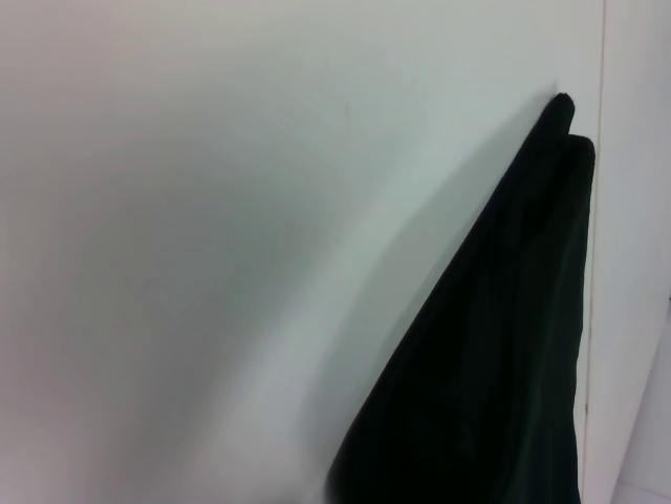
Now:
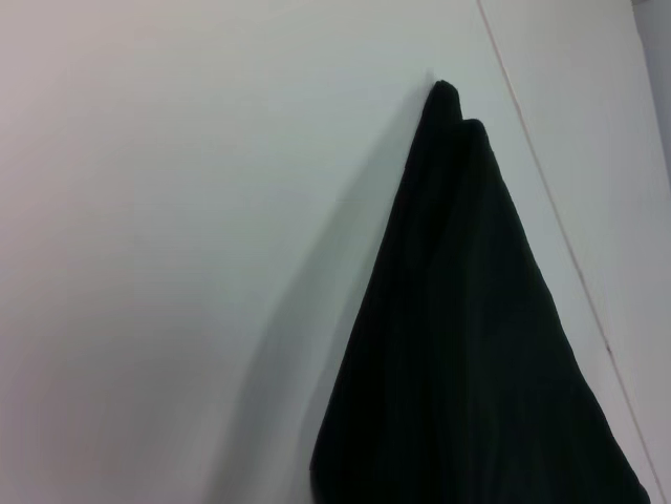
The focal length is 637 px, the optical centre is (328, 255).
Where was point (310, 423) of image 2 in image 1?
[391, 344]
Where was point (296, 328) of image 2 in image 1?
[407, 255]
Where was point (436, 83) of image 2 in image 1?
[559, 94]
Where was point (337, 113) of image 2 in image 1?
[488, 82]
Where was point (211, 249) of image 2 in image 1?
[380, 151]
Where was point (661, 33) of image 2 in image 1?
out of view
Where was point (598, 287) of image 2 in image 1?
[598, 347]
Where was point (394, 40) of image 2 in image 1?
[542, 41]
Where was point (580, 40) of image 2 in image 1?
[654, 116]
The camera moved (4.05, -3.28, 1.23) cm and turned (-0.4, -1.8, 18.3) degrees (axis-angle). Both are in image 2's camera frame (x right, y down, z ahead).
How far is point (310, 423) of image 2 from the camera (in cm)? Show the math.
Same point in image 1: (391, 344)
Lens distortion: small
Corrected for the turn = (391, 344) rotated by (0.4, 1.8, -18.3) degrees = (435, 312)
Disparity in x = 435 - 310 = 125 px
Pixels from centre = 435 - 328 = 107 px
Depth = (focal length * move right - pixels from centre * move ahead) / disparity = (637 * 4.05 - 107 * 1.23) / 125 = (2579.85 - 131.61) / 125 = 2448.24 / 125 = 19.6 cm
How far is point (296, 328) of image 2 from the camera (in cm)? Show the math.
Same point in image 1: (407, 255)
Lens distortion: small
Corrected for the turn = (407, 255) rotated by (0.4, 1.8, -18.3) degrees = (422, 223)
Disparity in x = 422 - 296 = 126 px
Pixels from centre = 422 - 328 = 94 px
Depth = (focal length * move right - pixels from centre * move ahead) / disparity = (637 * 4.05 - 94 * 1.23) / 126 = (2579.85 - 115.62) / 126 = 2464.23 / 126 = 19.6 cm
